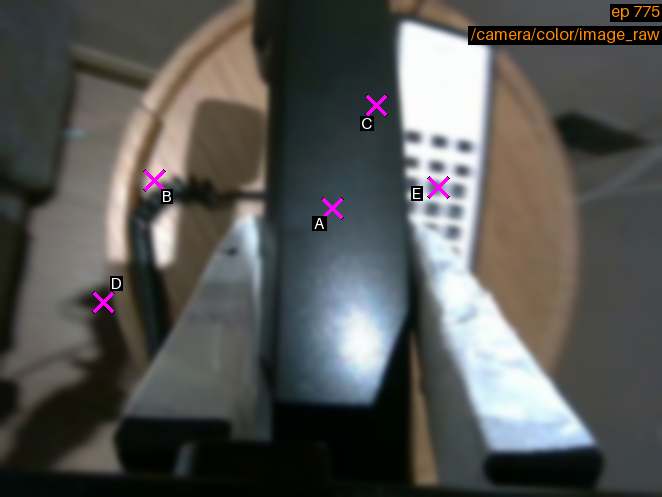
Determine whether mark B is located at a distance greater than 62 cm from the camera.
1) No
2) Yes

1

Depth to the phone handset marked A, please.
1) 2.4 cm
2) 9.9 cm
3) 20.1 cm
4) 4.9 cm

2

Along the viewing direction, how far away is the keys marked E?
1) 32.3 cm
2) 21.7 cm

1

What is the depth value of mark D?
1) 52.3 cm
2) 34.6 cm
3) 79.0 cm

3

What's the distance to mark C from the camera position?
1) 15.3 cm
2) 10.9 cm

2

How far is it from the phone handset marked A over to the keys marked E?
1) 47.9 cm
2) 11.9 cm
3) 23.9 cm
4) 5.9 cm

3

